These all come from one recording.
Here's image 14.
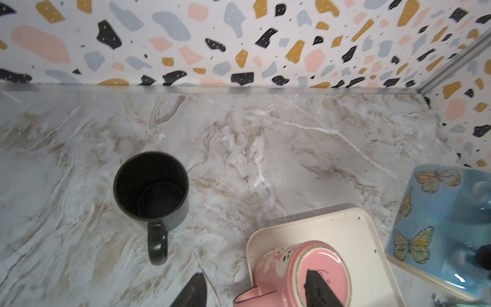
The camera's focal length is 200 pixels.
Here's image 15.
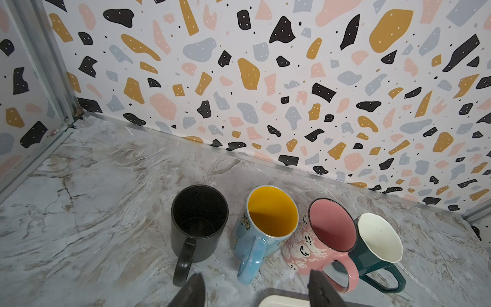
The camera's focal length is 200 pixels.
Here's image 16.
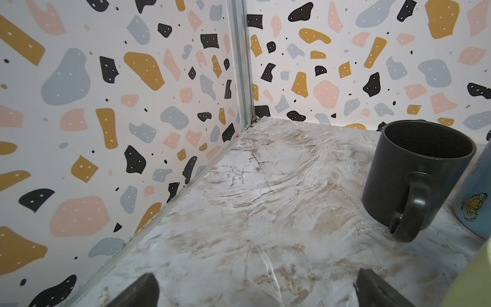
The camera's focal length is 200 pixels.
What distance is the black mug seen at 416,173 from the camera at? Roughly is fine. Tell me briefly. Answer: Somewhere near 184 millimeters.
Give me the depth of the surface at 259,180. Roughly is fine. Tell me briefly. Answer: Depth: 329 millimeters.
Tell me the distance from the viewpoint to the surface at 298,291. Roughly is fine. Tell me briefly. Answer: It's roughly 186 millimeters from the lens.
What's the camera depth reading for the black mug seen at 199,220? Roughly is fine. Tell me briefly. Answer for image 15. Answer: I'd say 371 millimeters.
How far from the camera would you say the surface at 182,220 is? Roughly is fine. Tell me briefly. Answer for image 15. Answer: The depth is 351 millimeters.
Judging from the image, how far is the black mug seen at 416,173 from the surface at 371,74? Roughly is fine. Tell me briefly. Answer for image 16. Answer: Looks like 296 millimeters.
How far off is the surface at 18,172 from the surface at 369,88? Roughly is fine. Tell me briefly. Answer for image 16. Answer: Best guess: 551 millimeters.
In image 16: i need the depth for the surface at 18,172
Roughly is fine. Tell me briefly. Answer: 218 millimeters from the camera.
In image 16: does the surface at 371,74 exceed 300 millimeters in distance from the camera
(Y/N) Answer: Y
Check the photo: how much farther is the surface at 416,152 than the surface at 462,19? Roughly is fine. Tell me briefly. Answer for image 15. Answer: The gap is 175 millimeters.
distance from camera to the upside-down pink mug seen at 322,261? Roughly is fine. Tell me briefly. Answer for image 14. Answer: Its depth is about 226 millimeters.
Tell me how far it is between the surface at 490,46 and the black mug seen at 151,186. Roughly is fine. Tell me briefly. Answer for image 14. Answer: 928 millimeters
